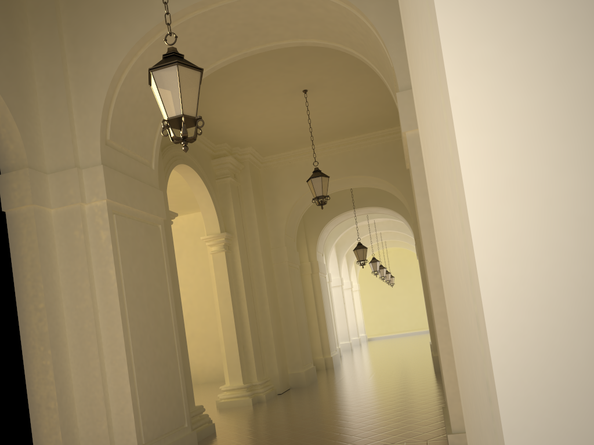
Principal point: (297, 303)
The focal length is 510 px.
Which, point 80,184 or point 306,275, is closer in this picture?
point 80,184

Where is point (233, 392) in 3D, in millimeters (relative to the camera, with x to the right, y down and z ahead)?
(-1556, 2186, 12448)

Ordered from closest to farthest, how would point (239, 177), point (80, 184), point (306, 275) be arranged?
point (80, 184)
point (239, 177)
point (306, 275)

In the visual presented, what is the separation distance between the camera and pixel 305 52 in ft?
30.1

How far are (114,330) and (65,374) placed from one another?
76 cm

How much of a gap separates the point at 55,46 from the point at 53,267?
8.97ft

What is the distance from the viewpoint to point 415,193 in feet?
17.5

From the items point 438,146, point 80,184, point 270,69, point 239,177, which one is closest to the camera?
point 438,146

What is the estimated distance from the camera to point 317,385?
1428cm

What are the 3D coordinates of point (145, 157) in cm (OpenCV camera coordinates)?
(-215, -207, 721)

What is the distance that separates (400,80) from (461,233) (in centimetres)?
488

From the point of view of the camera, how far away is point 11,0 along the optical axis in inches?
240

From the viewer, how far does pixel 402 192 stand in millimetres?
13667

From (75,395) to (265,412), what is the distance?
204 inches

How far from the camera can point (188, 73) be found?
4121 millimetres

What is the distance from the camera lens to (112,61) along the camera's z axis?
6.16 m

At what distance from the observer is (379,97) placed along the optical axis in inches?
453

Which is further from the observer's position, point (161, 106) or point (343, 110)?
point (343, 110)

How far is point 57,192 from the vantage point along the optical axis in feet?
20.3

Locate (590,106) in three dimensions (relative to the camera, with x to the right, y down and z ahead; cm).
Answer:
(48, -32, 83)

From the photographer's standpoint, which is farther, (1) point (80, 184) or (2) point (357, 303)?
(2) point (357, 303)

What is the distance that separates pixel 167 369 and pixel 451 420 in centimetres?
382

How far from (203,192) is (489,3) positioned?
11814mm
